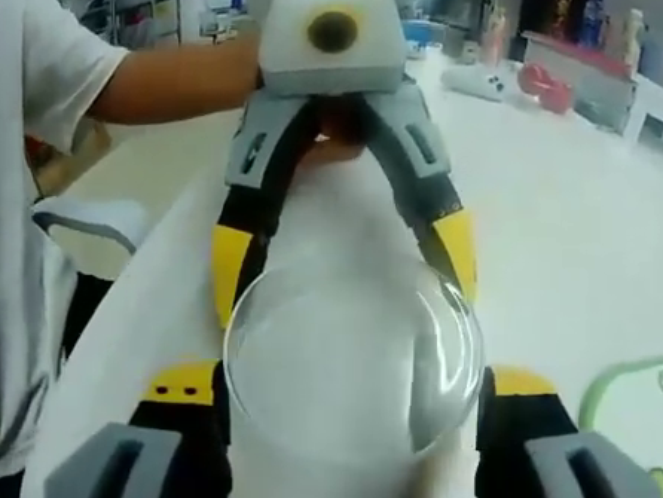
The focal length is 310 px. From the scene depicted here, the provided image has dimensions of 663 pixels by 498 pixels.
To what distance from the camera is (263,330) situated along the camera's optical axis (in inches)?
5.48

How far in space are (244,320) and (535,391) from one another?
12.0cm

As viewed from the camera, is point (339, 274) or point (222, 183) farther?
point (222, 183)

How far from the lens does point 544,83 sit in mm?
435

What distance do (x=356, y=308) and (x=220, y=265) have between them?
2.60 inches

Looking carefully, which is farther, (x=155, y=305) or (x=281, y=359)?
(x=155, y=305)

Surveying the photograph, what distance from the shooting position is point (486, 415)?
0.080m

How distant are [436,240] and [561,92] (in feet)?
1.911

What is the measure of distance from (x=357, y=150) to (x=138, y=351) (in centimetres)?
18.2

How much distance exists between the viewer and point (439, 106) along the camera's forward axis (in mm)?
418

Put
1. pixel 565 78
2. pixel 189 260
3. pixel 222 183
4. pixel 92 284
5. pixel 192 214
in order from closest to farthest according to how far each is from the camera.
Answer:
pixel 189 260 → pixel 192 214 → pixel 222 183 → pixel 92 284 → pixel 565 78

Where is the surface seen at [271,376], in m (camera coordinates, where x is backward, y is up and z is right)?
(-0.124, -0.054, -0.026)

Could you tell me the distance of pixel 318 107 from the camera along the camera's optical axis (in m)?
0.168

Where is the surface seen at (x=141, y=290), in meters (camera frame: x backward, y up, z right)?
(-0.167, -0.028, -0.117)

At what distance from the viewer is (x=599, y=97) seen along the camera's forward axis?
19.88 inches

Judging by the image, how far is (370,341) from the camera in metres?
0.136

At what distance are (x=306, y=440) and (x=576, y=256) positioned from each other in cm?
22.6

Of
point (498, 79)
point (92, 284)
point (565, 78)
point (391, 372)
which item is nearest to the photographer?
point (391, 372)

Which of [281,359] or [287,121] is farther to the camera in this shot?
[287,121]

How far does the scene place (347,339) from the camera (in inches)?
5.42

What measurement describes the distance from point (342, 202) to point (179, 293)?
0.428 ft

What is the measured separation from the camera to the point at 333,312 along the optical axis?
0.147m

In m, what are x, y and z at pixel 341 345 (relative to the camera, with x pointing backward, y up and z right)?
(-0.136, -0.043, 0.004)
